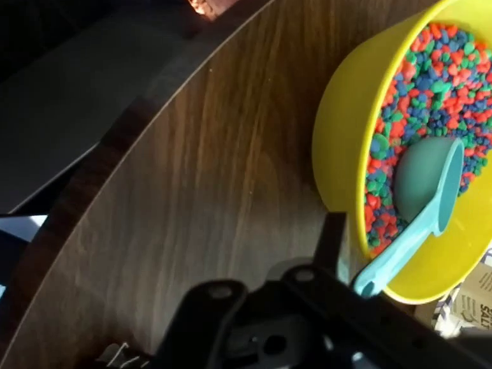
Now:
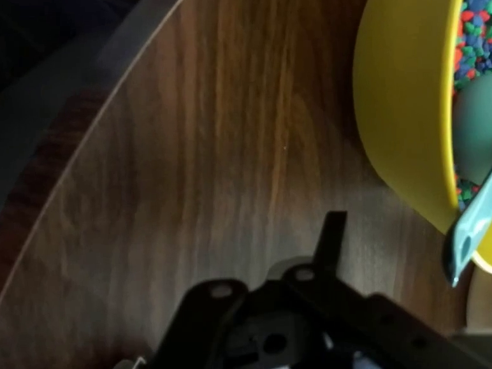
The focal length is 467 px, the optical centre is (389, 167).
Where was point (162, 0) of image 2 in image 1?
[163, 91]
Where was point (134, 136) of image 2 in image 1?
[134, 189]
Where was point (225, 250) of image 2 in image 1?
[196, 268]
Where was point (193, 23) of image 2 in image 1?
[184, 108]
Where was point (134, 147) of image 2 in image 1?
[133, 197]
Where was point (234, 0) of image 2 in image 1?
[217, 89]
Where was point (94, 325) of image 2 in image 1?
[94, 318]
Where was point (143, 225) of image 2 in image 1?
[134, 250]
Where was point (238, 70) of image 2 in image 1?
[217, 138]
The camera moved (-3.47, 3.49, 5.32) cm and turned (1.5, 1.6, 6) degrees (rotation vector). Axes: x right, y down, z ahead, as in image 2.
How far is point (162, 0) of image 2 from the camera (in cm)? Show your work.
Match in image 1: (163, 91)
Lens distortion: small
Without the rotation = (163, 91) rotated by (-1.5, -1.6, -6) degrees = (141, 127)
Parallax in y = 127 - 0 = 127 px
Pixels from centre = 127 - 167 = -40 px
Depth = (focal length * move down - pixels from centre * move ahead) / parallax = (467 * 3.49 - (-40) * 5.32) / 127 = (1629.83 - (-212.8)) / 127 = 1842.63 / 127 = 14.5 cm
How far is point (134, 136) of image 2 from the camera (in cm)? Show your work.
Match in image 1: (134, 189)
Lens distortion: small
Without the rotation = (134, 189) rotated by (-1.5, -1.6, -6) degrees = (121, 229)
Parallax in y = 229 - 136 = 93 px
Pixels from centre = 229 - 167 = 62 px
Depth = (focal length * move down - pixels from centre * move ahead) / parallax = (467 * 3.49 - 62 * 5.32) / 93 = (1629.83 - 329.84) / 93 = 1299.99 / 93 = 14.0 cm
